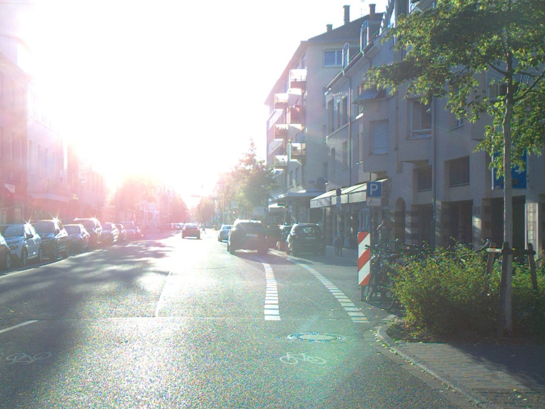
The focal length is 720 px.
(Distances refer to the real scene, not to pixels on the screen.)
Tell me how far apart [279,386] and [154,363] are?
1663mm

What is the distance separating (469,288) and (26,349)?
6277mm

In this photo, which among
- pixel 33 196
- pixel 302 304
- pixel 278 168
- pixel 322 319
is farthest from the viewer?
pixel 278 168

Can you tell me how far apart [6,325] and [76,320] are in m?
1.05

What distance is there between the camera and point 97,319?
11.1 m

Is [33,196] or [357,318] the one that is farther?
[33,196]

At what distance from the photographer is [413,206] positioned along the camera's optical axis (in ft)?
107

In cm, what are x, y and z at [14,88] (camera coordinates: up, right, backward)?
(634, -1490, -4086)

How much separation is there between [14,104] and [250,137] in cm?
2650

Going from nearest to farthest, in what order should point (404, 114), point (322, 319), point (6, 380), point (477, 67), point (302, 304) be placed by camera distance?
point (6, 380) → point (477, 67) → point (322, 319) → point (302, 304) → point (404, 114)

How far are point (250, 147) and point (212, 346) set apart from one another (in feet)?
181

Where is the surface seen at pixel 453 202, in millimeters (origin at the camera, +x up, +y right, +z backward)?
(63, 7097, -28682)

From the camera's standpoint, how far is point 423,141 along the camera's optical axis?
30.3 meters

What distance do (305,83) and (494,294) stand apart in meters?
52.9

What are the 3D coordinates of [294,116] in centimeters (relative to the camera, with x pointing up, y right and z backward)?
(726, 195, -6271)

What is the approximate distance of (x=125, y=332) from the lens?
9.88 meters

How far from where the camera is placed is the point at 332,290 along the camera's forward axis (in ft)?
54.0

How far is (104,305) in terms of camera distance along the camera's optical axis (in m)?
12.6

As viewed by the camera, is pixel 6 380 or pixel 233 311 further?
pixel 233 311

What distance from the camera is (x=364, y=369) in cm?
758

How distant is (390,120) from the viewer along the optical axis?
3612 cm

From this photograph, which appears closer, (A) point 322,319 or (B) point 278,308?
(A) point 322,319

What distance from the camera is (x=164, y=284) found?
17260 mm
